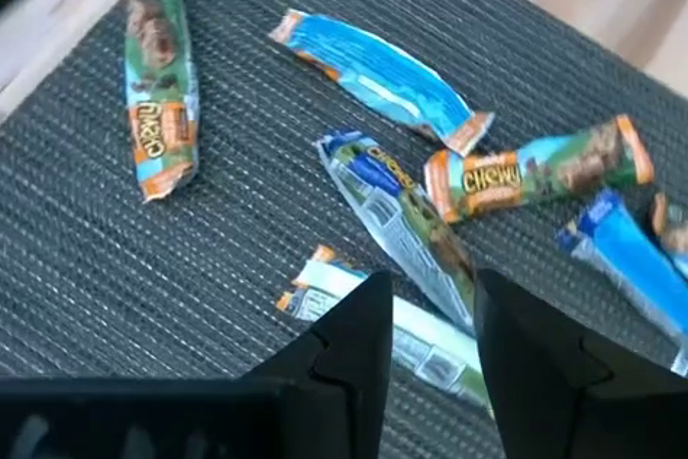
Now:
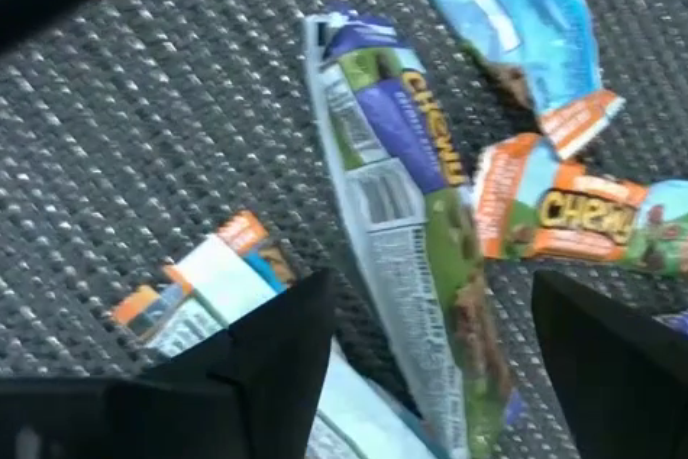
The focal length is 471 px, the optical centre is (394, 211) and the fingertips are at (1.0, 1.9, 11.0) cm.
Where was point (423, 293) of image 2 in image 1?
[417, 246]
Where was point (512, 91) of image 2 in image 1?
[428, 135]
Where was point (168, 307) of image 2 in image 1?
[299, 297]
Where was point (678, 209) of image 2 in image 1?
[543, 155]
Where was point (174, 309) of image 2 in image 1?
[302, 296]
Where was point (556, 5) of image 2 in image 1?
[430, 87]
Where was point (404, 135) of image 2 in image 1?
[375, 174]
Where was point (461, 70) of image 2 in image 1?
[402, 135]
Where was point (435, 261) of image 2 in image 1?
[414, 226]
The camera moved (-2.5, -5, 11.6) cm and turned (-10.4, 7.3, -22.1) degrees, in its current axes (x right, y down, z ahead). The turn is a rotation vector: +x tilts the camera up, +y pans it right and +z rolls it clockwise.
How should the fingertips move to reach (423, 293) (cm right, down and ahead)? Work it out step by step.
In image 1: (417, 246)
Lens distortion: small
Without the rotation = (417, 246) rotated by (10.4, -7.3, 22.1) degrees = (360, 157)
Parallax in y = 157 - 293 = -136 px
Pixels from centre = 157 - 211 = -54 px
Depth = (focal length * move down - pixels from centre * move ahead) / parallax = (471 * (-5) - (-54) * 11.6) / (-136) = (-2355 - (-626.4)) / (-136) = -1728.6 / (-136) = 12.7 cm
Right of the camera = (x - centre x) * depth / focal length = (423 - 394) * 12.7 / 471 = 0.8 cm
Down from the camera = (y - centre y) * depth / focal length = (293 - 211) * 12.7 / 471 = 2.2 cm
Offset = (right, down, depth) - fingertips = (0.8, 2.2, 12.7) - (1.0, 1.9, 11.0) = (-0.2, 0.3, 1.7) cm
Between the fingers? no
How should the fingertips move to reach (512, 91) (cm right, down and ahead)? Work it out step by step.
In image 1: (428, 135)
Lens distortion: small
Without the rotation = (428, 135) rotated by (10.4, -7.3, 22.1) degrees = (413, 54)
Parallax in x = 413 - 512 = -99 px
Pixels from centre = 413 - 394 = 19 px
Depth = (focal length * move right - pixels from centre * move ahead) / parallax = (471 * (-2.5) - 19 * 11.6) / (-99) = (-1177.5 - 220.4) / (-99) = -1397.9 / (-99) = 14.1 cm
Right of the camera = (x - centre x) * depth / focal length = (512 - 394) * 14.1 / 471 = 3.5 cm
Down from the camera = (y - centre y) * depth / focal length = (91 - 211) * 14.1 / 471 = -3.6 cm
Offset = (right, down, depth) - fingertips = (3.5, -3.6, 14.1) - (1.0, 1.9, 11.0) = (2.5, -5.5, 3.1) cm
Between the fingers? no
